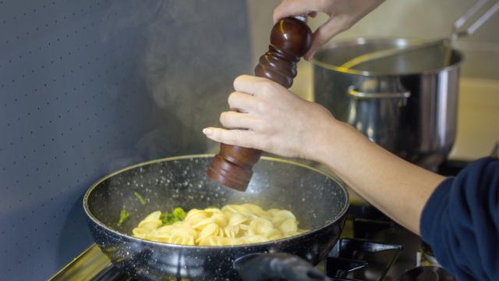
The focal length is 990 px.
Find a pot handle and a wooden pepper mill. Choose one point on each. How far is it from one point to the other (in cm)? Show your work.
Pot handle: at (377, 94), depth: about 142.4 cm
Wooden pepper mill: at (272, 69), depth: about 107.3 cm
Offset across the image: about 16.0 cm
Depth offset = 142.4 - 107.3 = 35.1 cm
Distance = sqrt(offset across the image^2 + depth offset^2) = sqrt(16.0^2 + 35.1^2) = 38.6 cm
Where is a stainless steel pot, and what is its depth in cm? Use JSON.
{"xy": [393, 97], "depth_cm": 143.0}
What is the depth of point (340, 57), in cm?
164.9
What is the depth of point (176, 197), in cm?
130.2
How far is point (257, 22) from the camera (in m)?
1.728
